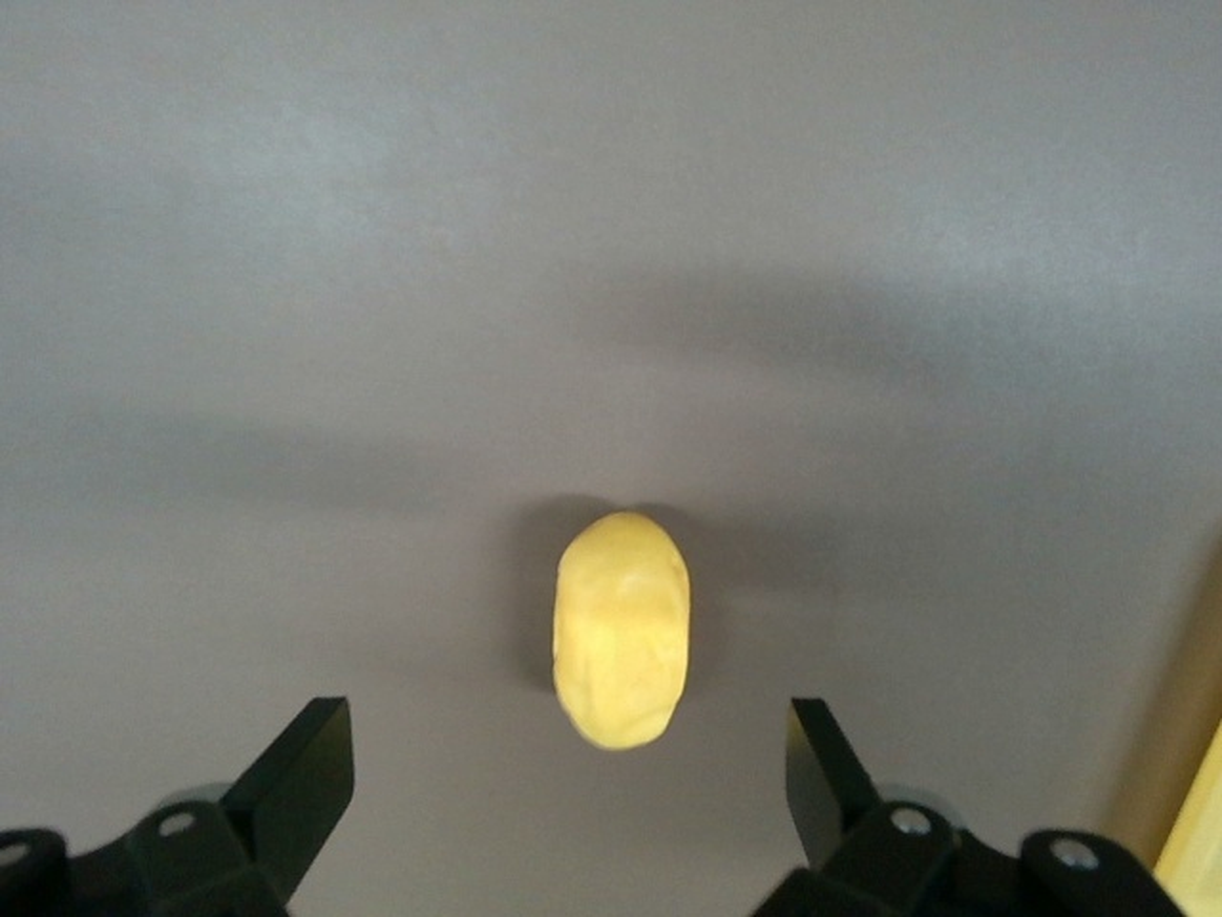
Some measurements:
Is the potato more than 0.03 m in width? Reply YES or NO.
YES
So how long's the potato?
0.085 m
